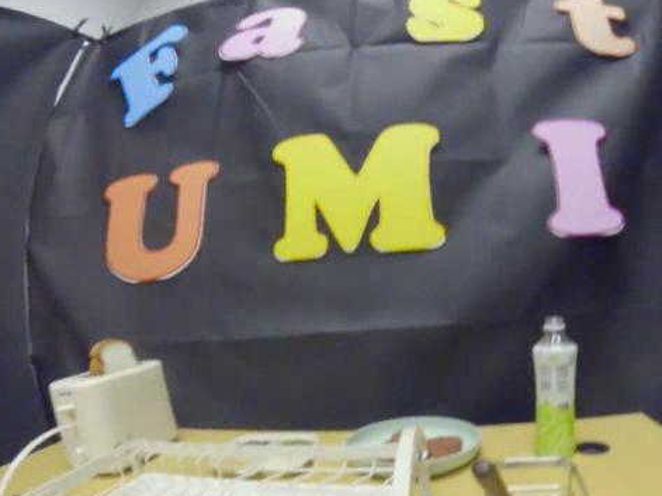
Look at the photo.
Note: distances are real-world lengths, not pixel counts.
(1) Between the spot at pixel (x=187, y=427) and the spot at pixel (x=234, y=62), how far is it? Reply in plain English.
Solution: About 99 cm apart.
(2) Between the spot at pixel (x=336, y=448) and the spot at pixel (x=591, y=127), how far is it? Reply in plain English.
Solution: About 87 cm apart.
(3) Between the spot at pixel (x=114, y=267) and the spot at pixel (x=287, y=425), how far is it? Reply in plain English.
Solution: About 60 cm apart.
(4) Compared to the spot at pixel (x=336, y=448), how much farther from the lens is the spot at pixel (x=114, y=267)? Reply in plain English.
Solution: The spot at pixel (x=114, y=267) is farther by 56 cm.
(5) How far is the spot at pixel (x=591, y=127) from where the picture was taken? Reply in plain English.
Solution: It's roughly 84 cm from the lens.
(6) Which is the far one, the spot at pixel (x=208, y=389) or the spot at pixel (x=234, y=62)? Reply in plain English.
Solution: Looks like the spot at pixel (x=234, y=62).
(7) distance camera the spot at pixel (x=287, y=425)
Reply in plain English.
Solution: Maybe 87 cm.
